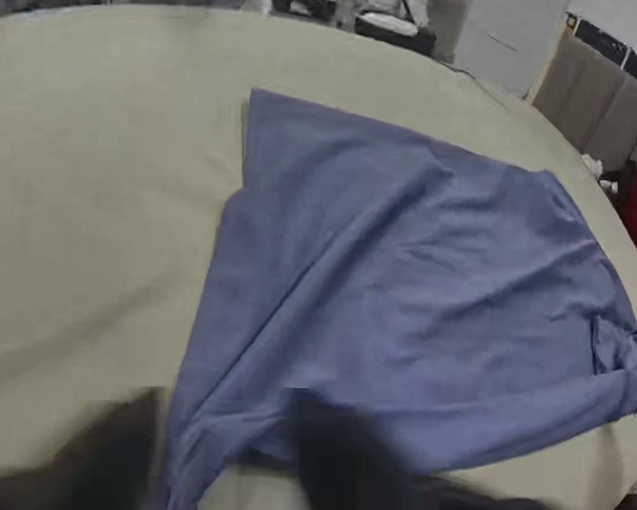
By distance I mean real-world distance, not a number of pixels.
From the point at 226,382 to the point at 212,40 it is 0.621 m.
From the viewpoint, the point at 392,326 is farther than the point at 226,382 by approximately 0.068 m.
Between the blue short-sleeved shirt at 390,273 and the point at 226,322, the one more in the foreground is the point at 226,322.
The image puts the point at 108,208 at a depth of 0.219 m.
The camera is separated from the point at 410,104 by 0.562 m.
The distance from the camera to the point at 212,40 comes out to 0.535 m.
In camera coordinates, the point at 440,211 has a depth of 0.344 m.
